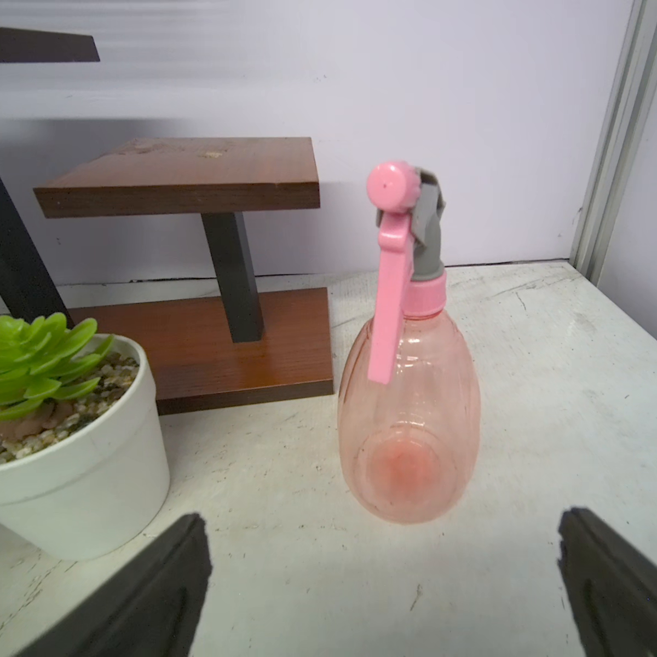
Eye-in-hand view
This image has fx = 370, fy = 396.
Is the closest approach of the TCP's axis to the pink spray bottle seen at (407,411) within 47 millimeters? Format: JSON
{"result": true}
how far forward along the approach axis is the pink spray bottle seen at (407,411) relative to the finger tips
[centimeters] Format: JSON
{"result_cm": 8.3}
